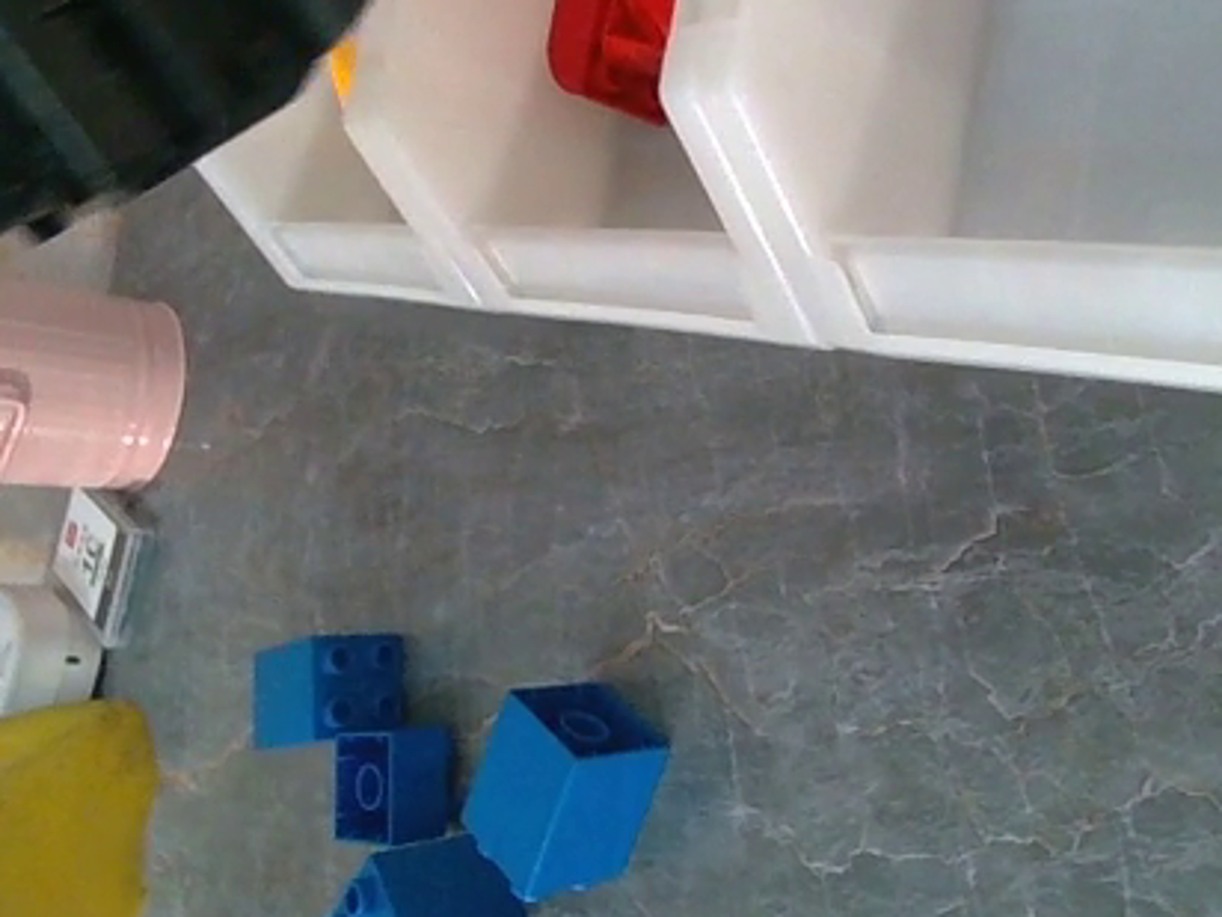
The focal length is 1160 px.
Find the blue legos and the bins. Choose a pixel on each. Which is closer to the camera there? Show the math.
Blue legos: pixel (487, 793), depth ~ 29.2 cm
Bins: pixel (1110, 289), depth ~ 19.0 cm
Depths: 19.0 < 29.2
Answer: bins
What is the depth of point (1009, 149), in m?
0.255
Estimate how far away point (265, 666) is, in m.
0.377
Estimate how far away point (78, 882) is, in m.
0.083
